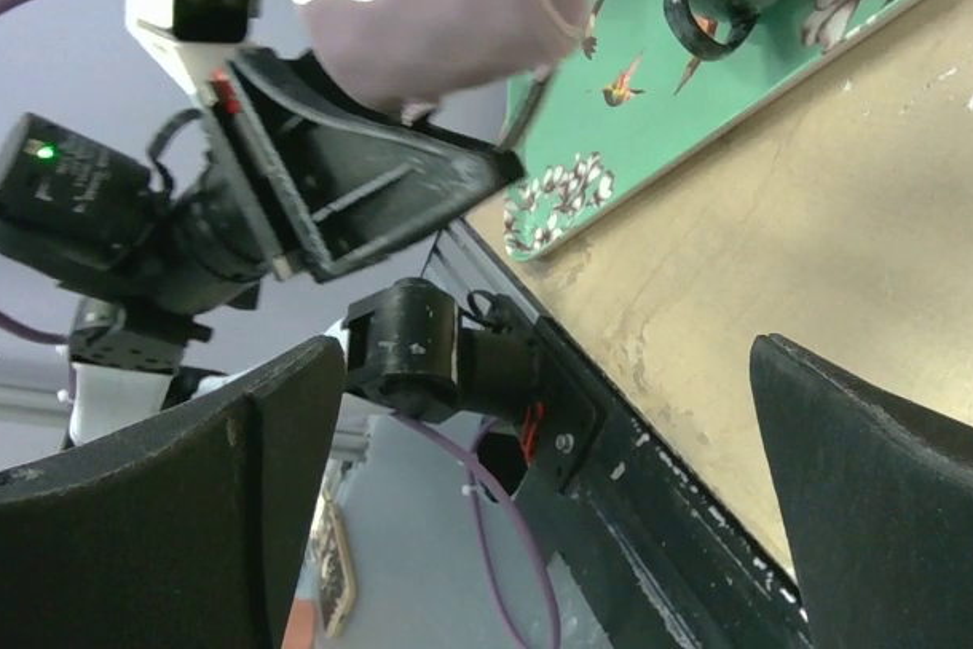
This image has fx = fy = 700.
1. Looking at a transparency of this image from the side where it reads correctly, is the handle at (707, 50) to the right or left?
Right.
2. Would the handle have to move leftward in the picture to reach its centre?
Yes.
